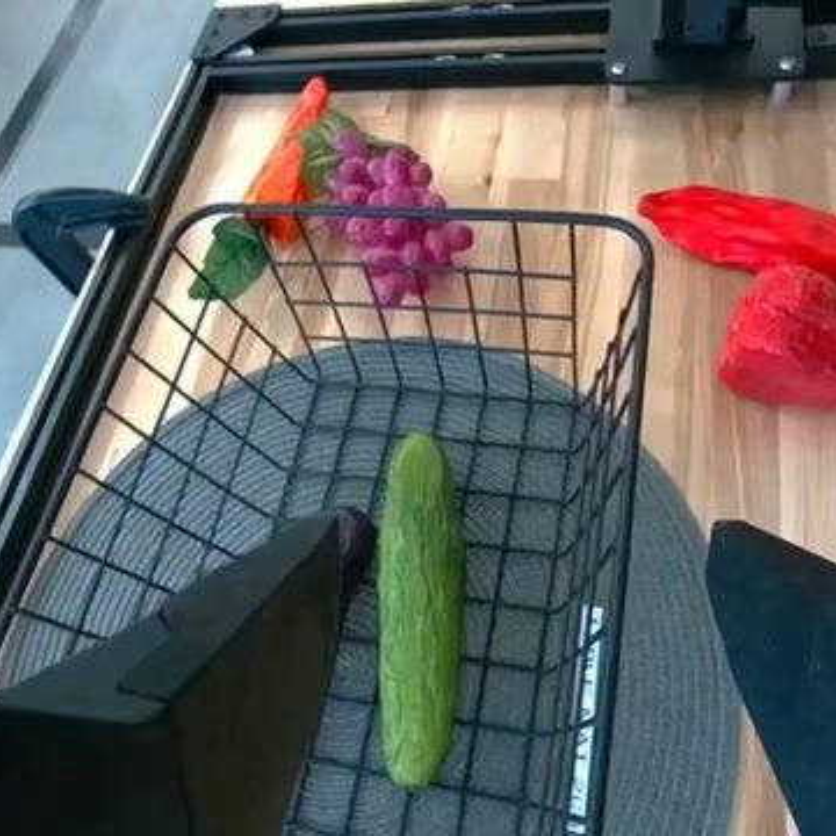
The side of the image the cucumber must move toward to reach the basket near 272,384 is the left.
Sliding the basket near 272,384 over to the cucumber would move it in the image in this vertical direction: down.
